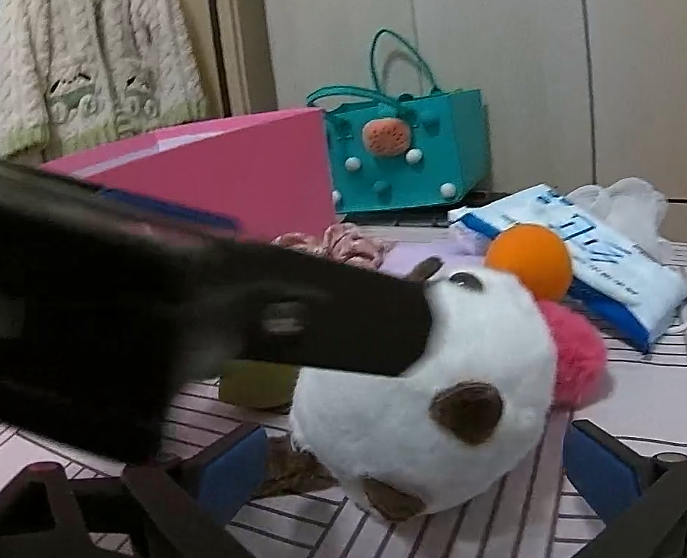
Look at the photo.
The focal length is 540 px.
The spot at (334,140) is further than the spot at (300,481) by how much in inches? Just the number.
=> 31.1
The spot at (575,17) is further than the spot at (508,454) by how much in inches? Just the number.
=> 29.6
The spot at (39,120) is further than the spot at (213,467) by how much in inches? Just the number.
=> 35.7
